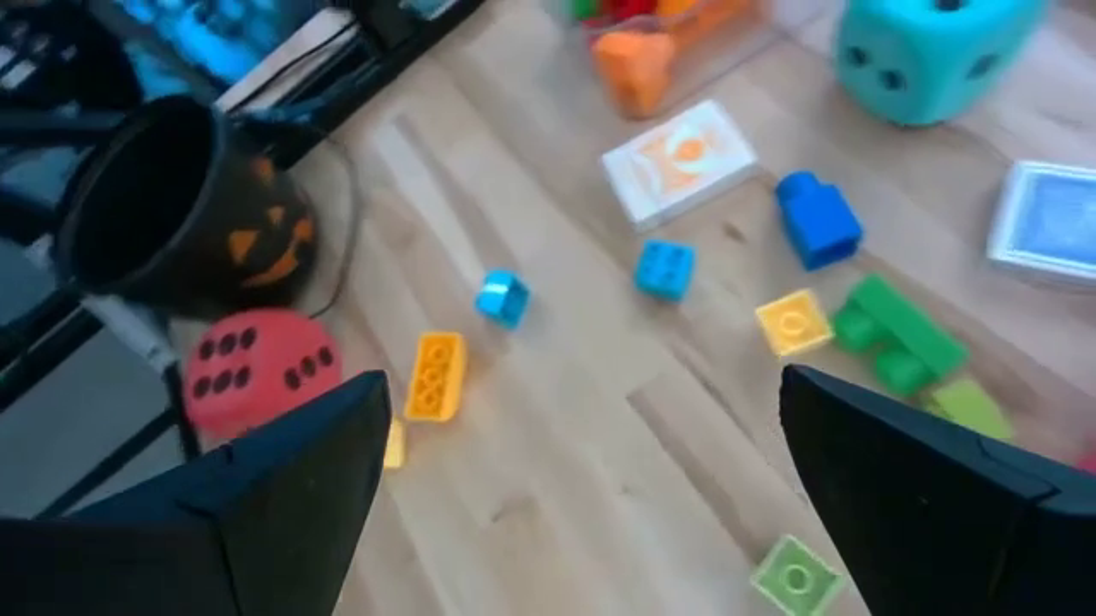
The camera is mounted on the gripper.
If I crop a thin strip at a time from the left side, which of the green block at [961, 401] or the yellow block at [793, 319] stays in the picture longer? The green block
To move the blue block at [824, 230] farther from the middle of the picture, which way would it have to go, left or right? Right
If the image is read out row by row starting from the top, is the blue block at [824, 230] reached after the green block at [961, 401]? No
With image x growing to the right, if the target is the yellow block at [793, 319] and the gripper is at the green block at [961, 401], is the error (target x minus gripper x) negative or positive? Negative
